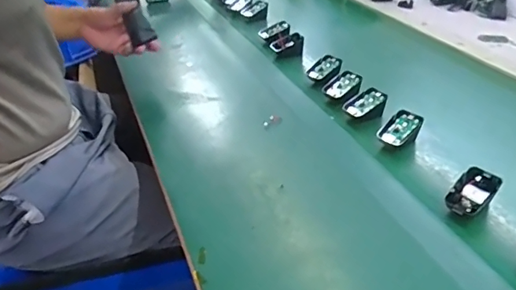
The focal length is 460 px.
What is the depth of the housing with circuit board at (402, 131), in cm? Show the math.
Edges: (407, 111), (391, 146)
Actual size ≈ 6.0 cm
Apparent size = √((407 - 391)² + (146 - 111)²) = 38 px
Depth = focal length × actual size / apparent size = 460 × 6.0 / 38 = 72.6 cm
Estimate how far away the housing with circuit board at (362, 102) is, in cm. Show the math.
Edges: (349, 116), (387, 95)
Actual size ≈ 7.3 cm
Apparent size = √((387 - 349)² + (116 - 95)²) = 43 px
Depth = focal length × actual size / apparent size = 460 × 7.3 / 43 = 78.1 cm
